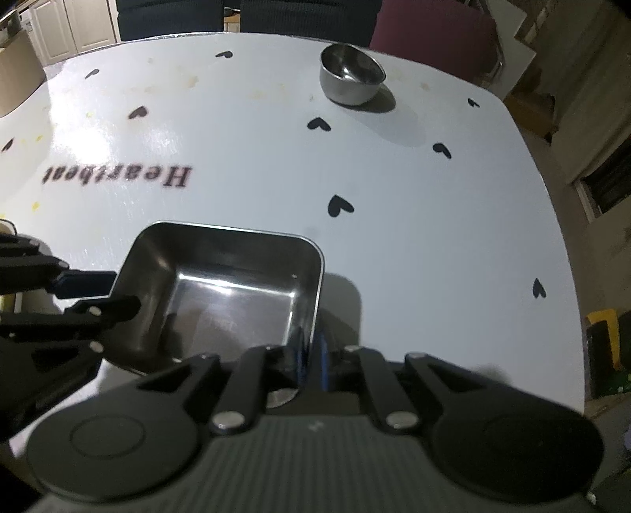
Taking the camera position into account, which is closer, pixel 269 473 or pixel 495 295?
pixel 269 473

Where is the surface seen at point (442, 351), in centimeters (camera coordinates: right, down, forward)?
(11.3, 7.2, 24.2)

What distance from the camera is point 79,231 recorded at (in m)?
0.223

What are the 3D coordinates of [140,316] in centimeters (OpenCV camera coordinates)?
(-12.3, 3.1, 17.6)

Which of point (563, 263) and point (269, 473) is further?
point (563, 263)

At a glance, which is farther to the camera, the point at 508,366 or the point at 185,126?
the point at 185,126

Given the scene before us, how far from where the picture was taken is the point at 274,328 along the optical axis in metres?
0.208

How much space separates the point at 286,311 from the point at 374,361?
0.129 m

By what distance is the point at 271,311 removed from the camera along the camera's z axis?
0.695 feet

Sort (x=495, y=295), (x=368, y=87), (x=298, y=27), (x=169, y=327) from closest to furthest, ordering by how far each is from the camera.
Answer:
(x=169, y=327), (x=495, y=295), (x=368, y=87), (x=298, y=27)

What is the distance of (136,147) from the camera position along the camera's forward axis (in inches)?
10.56

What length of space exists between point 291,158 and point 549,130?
2792 millimetres

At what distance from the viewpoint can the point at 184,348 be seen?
195 millimetres

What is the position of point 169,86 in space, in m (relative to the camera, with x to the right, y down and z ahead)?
(-0.207, -0.259, 0.312)

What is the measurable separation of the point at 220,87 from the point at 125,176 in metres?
0.176

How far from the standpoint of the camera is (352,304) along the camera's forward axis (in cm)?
24.4

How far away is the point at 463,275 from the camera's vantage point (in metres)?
0.274

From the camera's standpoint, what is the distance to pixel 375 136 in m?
0.324

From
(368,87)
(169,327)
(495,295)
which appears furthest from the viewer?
(368,87)

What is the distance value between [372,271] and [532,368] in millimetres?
219

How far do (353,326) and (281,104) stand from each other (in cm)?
27.8

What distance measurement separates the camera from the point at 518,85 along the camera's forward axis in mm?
1627

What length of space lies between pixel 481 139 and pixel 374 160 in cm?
21.9
